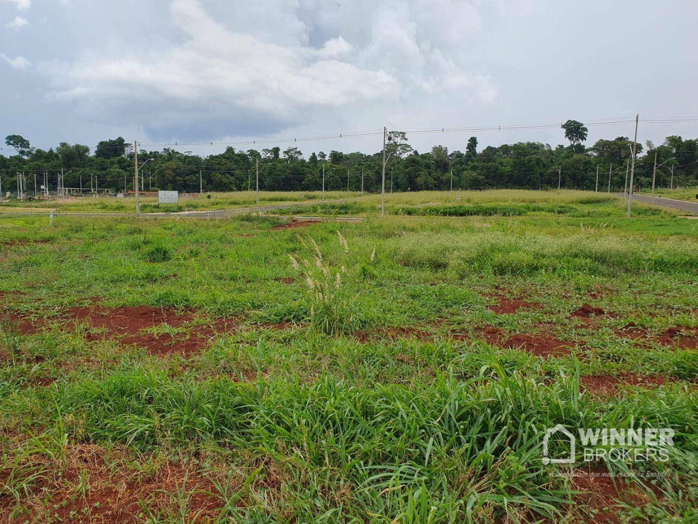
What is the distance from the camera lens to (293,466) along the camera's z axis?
2.22m

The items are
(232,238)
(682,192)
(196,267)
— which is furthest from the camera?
(682,192)

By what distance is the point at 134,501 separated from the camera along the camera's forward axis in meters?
2.10

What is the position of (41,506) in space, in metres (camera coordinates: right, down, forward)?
(-1.60, 1.27, 2.06)

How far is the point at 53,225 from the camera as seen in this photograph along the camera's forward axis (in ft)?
56.8

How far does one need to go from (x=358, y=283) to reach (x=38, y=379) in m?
4.45

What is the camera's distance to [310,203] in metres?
47.7

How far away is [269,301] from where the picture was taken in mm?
5730

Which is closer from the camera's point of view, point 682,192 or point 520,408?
point 520,408

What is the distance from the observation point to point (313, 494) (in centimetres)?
205

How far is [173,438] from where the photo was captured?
254cm

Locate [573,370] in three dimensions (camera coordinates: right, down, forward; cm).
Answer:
(186, 90, 329)

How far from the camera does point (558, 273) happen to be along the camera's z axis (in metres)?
7.29

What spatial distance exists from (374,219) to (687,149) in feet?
264

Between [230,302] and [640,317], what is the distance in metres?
5.31

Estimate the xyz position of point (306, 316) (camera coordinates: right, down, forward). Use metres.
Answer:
(-0.52, 0.67, 4.89)

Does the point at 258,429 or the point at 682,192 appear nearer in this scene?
the point at 258,429

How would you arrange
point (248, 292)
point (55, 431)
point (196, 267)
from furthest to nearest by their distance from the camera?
point (196, 267) → point (248, 292) → point (55, 431)

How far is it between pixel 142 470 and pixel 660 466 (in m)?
2.84

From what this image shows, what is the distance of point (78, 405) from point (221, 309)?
262 cm

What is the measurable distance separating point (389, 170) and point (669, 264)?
234 ft

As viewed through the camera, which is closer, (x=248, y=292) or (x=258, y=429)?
(x=258, y=429)

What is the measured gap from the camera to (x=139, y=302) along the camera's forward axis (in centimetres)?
580
